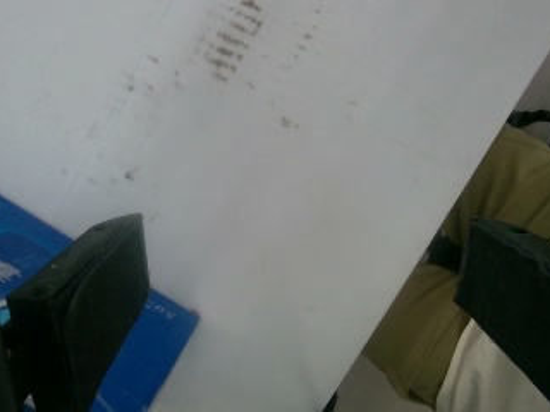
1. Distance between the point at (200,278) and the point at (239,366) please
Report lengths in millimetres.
~88 millimetres
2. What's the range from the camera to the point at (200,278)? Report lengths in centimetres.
~33.1 centimetres
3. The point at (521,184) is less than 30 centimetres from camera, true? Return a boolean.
false
